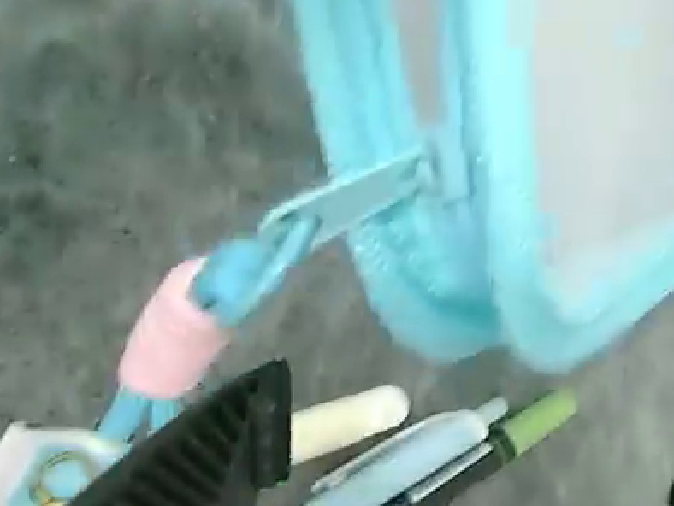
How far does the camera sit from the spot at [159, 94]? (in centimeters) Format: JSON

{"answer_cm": 20.0}

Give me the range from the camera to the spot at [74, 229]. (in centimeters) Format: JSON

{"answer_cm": 19.0}

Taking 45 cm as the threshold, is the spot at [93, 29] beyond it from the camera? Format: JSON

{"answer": false}

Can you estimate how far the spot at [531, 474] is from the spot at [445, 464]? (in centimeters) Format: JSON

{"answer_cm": 3.5}

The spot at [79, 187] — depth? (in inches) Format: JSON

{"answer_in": 7.5}

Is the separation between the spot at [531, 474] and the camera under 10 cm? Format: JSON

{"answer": false}

